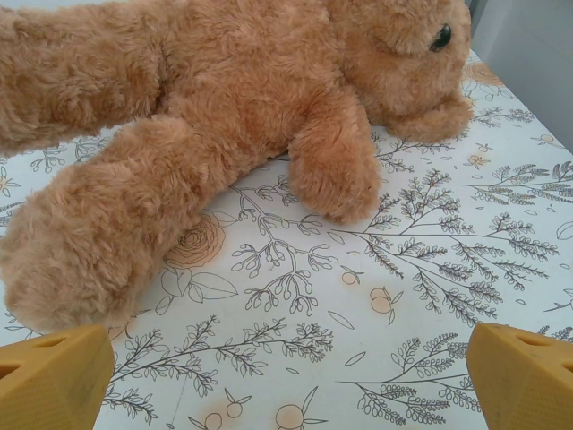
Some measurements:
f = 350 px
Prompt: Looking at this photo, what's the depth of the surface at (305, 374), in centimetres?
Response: It's roughly 15.2 centimetres from the lens.

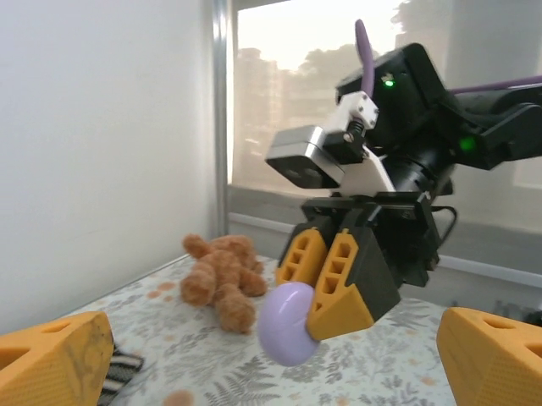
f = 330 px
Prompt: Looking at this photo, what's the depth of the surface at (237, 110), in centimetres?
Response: It's roughly 99.5 centimetres from the lens.

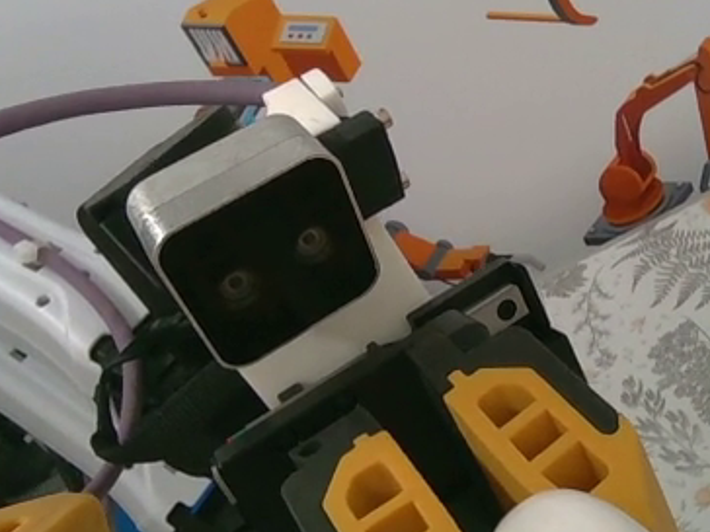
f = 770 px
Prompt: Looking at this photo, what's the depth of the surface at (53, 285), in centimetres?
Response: It's roughly 34.4 centimetres from the lens.

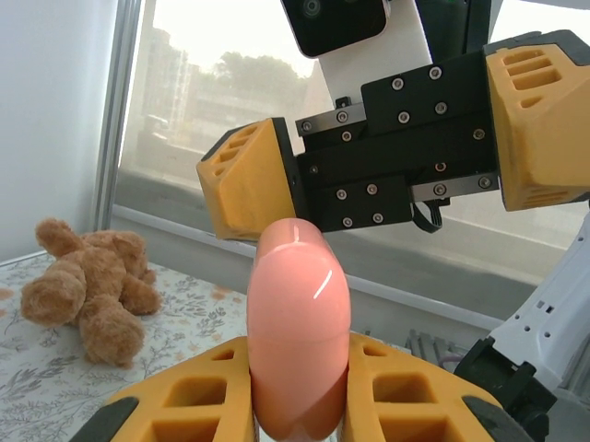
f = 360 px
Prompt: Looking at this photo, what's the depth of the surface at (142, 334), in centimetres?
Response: It's roughly 45.3 centimetres from the lens.

